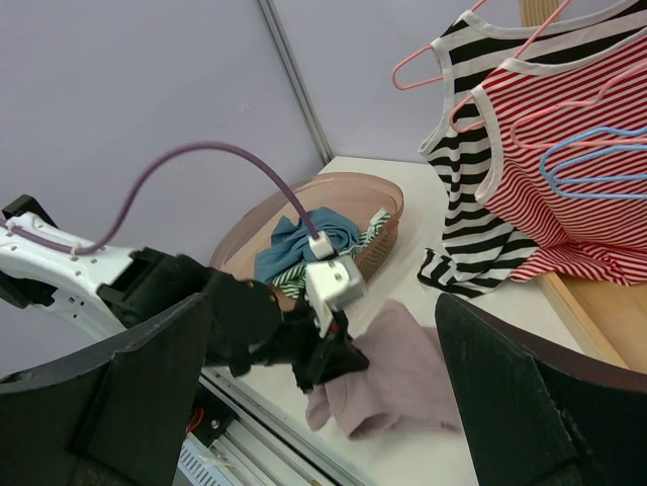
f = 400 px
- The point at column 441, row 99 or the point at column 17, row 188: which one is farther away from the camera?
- The point at column 441, row 99
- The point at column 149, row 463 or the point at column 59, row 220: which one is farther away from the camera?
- The point at column 59, row 220
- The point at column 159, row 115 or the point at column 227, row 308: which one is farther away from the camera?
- The point at column 159, row 115
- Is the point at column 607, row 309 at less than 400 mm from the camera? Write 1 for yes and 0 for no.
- 0
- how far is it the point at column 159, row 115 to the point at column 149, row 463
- 904 mm
